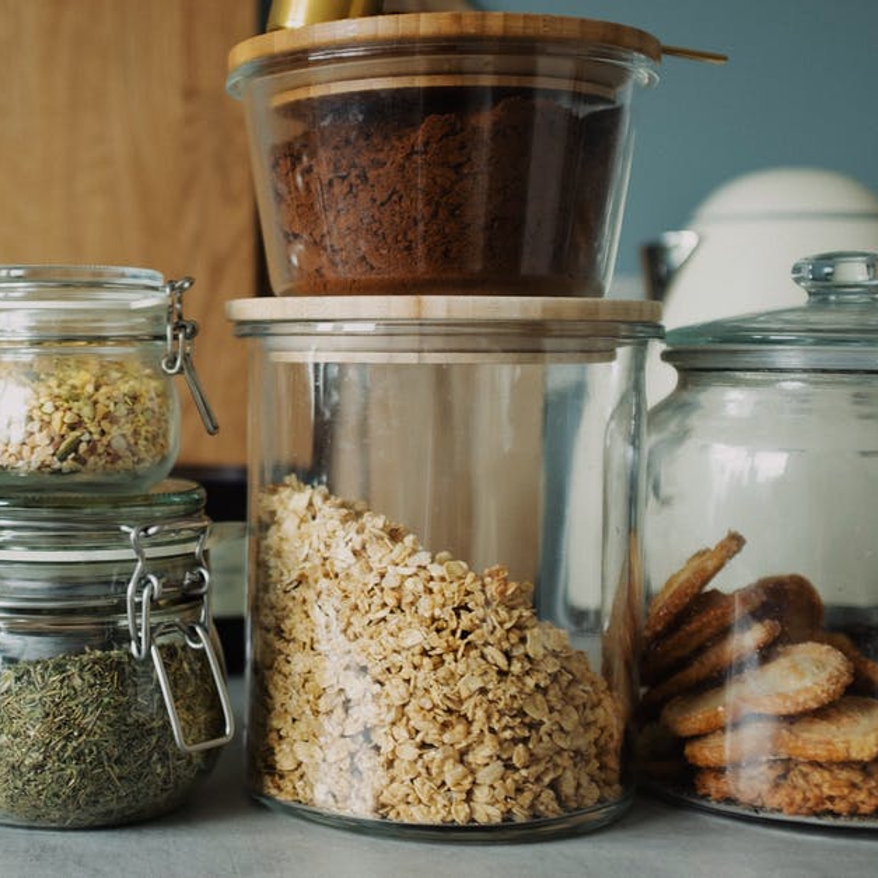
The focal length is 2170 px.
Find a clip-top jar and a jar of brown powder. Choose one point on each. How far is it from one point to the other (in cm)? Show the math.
Clip-top jar: at (63, 654), depth ≈ 71.1 cm
Jar of brown powder: at (443, 151), depth ≈ 70.0 cm
Difference in the image plane ≈ 20.4 cm
Depth difference = 71.1 - 70.0 = 1.1 cm
Total distance = √(difference in the image plane² + depth difference²) = √(20.4² + 1.1²) = 20.4 cm
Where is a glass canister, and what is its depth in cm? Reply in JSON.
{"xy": [444, 559], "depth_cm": 70.7}
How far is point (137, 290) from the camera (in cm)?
73.8
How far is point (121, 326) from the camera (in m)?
0.74
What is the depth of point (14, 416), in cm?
72.5
